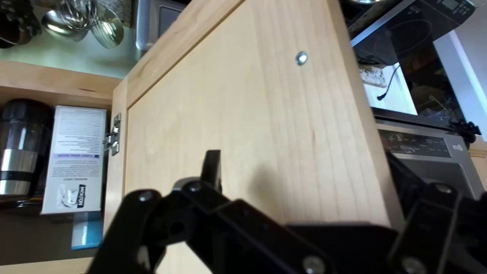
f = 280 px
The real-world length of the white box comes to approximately 6.6 in.
